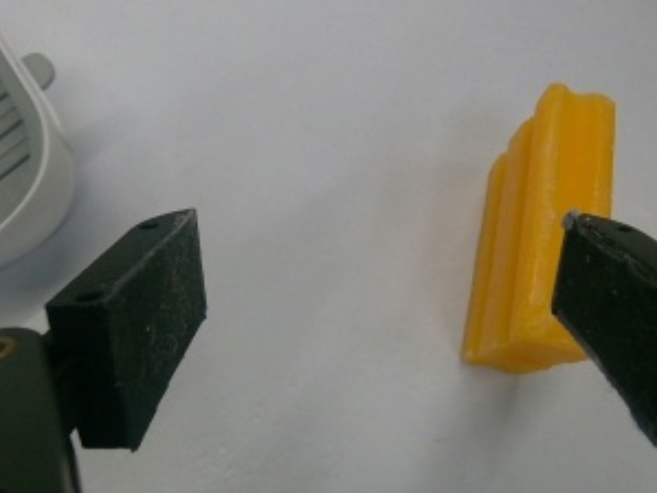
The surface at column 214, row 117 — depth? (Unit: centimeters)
Approx. 25.7 cm.

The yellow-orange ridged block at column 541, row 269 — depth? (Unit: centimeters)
Approx. 16.0 cm.

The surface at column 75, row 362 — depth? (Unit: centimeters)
Approx. 7.3 cm.

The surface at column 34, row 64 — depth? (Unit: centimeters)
Approx. 21.3 cm.

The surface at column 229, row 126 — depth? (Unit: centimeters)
Approx. 25.6 cm.

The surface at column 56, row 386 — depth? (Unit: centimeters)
Approx. 6.7 cm.

